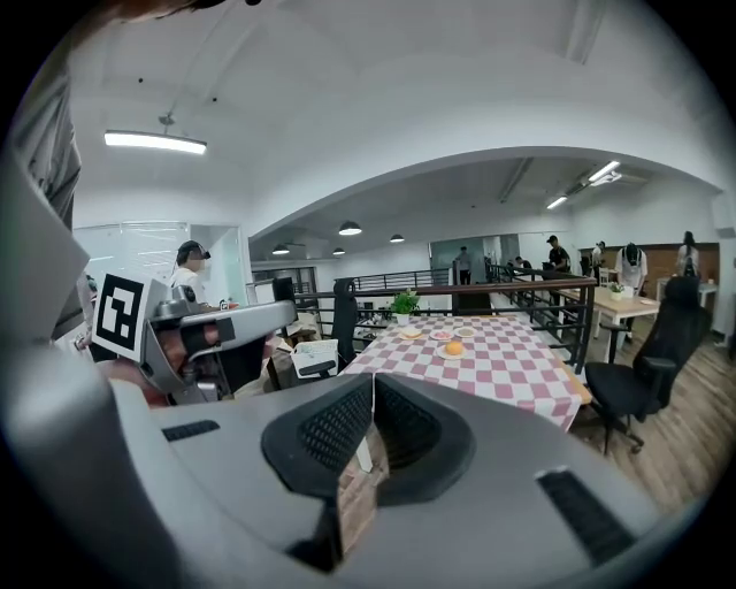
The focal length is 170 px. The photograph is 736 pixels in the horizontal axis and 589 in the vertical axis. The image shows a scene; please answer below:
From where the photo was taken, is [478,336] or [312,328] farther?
[312,328]

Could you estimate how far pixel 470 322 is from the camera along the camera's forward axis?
117.1cm

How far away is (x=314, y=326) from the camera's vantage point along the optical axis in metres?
1.71

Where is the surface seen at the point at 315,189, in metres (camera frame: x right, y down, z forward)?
(-0.724, -1.279, 1.947)

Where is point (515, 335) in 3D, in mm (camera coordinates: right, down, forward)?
(842, 265, 839)

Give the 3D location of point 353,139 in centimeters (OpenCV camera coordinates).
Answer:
(-22.4, -173.4, 161.6)

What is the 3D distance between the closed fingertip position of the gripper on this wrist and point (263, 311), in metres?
0.10

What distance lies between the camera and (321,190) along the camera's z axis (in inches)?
74.95

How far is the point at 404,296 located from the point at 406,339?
12.93 inches

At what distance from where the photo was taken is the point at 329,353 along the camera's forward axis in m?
1.20

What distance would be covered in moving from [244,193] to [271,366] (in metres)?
3.19

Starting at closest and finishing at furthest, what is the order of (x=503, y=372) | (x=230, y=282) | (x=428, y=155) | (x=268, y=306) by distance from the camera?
(x=268, y=306) < (x=503, y=372) < (x=428, y=155) < (x=230, y=282)

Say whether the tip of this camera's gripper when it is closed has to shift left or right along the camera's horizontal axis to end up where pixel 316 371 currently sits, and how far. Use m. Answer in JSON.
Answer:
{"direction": "left", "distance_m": 0.346}

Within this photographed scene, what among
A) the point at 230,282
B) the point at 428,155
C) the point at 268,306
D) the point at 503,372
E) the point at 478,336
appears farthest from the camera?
the point at 230,282

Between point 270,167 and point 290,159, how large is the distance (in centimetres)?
60.7

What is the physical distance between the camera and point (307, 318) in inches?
72.09

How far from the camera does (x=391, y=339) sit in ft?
3.50

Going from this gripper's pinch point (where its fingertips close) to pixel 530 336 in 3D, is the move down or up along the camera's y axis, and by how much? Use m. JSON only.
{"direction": "down", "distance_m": 0.213}

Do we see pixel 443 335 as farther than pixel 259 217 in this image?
No

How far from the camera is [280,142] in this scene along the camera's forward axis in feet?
7.22

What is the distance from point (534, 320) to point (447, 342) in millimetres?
2740

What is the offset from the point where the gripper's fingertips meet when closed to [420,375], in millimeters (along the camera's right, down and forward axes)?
(203, 301, 561)

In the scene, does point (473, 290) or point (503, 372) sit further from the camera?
point (473, 290)

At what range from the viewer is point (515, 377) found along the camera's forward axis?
516 mm

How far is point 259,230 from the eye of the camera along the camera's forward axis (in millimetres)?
2658

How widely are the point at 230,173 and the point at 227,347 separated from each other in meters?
4.01

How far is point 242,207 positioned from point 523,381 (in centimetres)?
419.9
